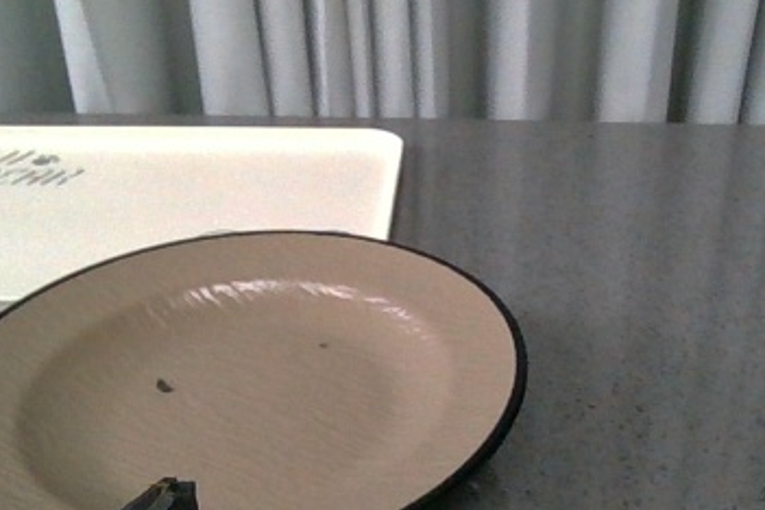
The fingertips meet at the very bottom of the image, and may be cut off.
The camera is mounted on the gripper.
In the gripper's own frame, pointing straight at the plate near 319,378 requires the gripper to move down.
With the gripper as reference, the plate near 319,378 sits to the left.
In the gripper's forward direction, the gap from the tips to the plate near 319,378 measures 231mm.
